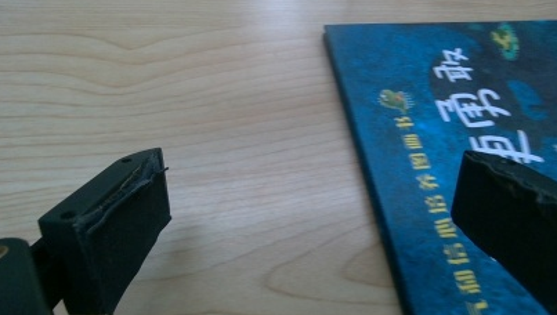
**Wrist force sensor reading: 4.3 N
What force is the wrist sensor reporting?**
4.3 N

**How far would I have to move to get from the spot at pixel (156, 285) to the book located at (436, 129) in a straight line, in metres?**
Around 0.129 meters.

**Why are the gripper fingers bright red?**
They aren't red; they are black.

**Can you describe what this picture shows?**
A blue book with white and yellow writing on its cover lies on a light wooden surface, with two black gripper fingers at the edges of the view.

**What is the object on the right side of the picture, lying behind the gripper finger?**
A blue book

